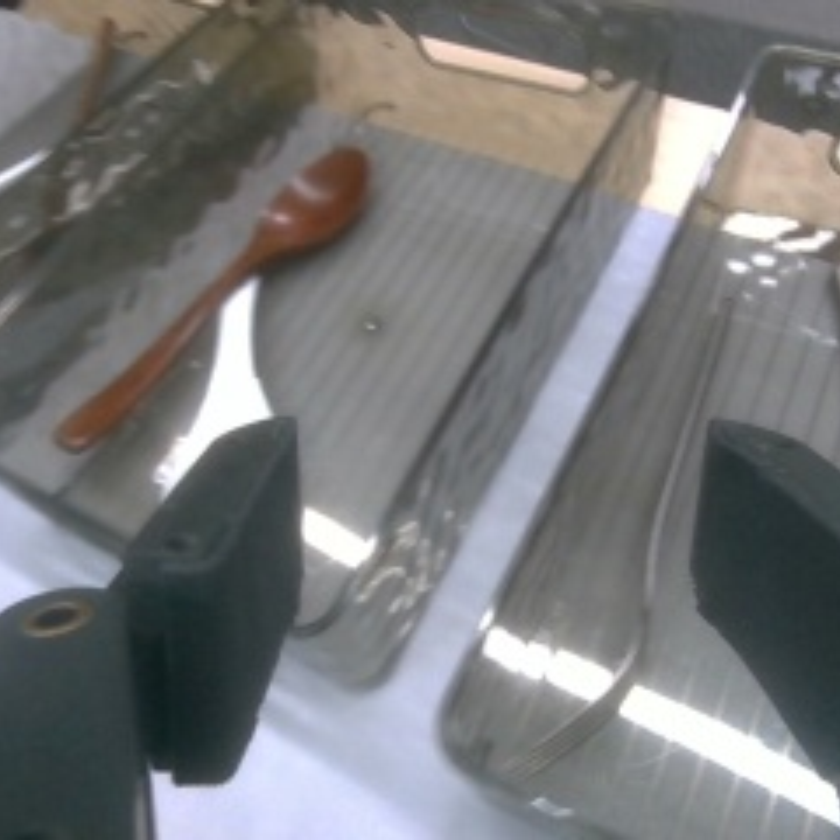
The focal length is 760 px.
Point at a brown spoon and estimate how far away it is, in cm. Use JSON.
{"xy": [229, 292], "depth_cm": 31.3}
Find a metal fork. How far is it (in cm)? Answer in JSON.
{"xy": [624, 684], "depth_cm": 23.4}
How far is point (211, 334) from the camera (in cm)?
31.2
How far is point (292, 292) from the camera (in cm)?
32.8
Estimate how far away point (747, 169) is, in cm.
30.8
